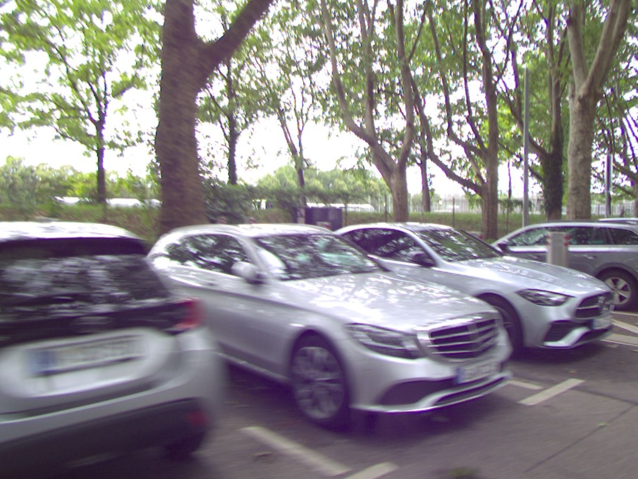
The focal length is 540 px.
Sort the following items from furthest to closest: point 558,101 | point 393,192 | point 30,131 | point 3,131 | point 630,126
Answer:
1. point 630,126
2. point 558,101
3. point 30,131
4. point 3,131
5. point 393,192

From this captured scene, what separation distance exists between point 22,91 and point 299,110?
15375 mm

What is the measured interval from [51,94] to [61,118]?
2.38 meters

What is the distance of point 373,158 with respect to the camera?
77.4ft

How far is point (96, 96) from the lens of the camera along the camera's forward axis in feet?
82.7

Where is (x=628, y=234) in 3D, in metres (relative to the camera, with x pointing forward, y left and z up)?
(7.90, -4.36, 0.07)

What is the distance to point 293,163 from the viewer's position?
39.4 meters

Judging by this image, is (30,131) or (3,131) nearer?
(3,131)

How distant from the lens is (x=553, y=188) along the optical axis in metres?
31.9

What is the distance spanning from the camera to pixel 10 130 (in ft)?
74.6

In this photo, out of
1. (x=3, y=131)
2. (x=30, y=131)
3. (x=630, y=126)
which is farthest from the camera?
(x=630, y=126)

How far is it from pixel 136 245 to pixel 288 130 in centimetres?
3209

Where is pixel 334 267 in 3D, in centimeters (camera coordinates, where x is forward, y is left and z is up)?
(517, -15, -25)

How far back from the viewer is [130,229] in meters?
3.21

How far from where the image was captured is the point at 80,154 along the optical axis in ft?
84.8

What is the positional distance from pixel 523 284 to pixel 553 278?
1.06 feet

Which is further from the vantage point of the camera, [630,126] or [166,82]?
[630,126]

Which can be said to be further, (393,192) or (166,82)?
(393,192)

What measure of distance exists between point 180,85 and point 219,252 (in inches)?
138

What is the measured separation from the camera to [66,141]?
2488cm

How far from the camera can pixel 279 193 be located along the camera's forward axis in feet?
64.6

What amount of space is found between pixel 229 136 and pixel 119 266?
24898mm

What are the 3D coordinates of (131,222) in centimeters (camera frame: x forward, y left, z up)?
(355, 124, 11)
